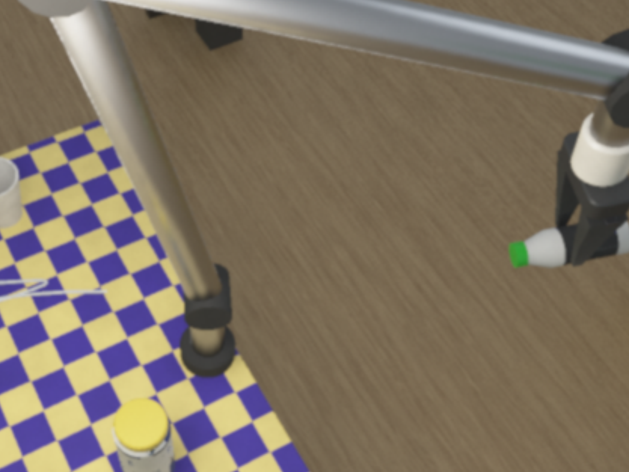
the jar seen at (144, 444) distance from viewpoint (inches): 35.2
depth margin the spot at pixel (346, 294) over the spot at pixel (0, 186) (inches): 40.4
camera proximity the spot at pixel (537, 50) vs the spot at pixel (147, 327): spot at pixel (537, 50)
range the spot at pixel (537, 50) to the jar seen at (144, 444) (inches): 22.3
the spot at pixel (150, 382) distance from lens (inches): 43.3
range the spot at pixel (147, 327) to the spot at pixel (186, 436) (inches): 6.8
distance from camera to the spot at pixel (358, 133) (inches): 101.5
